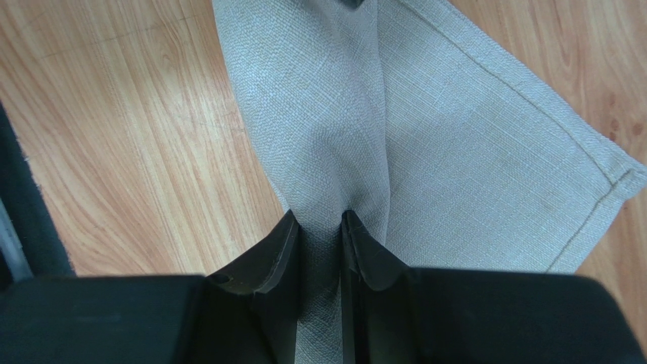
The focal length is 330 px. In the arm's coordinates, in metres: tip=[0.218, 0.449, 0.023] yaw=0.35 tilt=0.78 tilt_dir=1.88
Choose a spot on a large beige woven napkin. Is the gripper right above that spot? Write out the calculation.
Large beige woven napkin: pixel (410, 129)
Going straight down, the gripper lands at: (318, 218)
Gap right in the picture ≈ 0.044 m
Gap up in the picture ≈ 0.041 m
Picture right, in the arm's axes = (cos(yaw), sin(yaw)) = (cos(0.35), sin(0.35)) = (0.939, 0.343)
Picture up, in the arm's axes = (-sin(yaw), cos(yaw)) = (-0.343, 0.939)
Move = gap right * picture right + gap up * picture up = 0.044 * (0.939, 0.343) + 0.041 * (-0.343, 0.939) = (0.027, 0.054) m
Target = tip + move = (0.218, 0.449) + (0.027, 0.054) = (0.245, 0.503) m
Distance to move = sqrt(0.027^2 + 0.054^2) = 0.060 m
Lined up (within 0.02 m)? 0.060 >= 0.02, so no
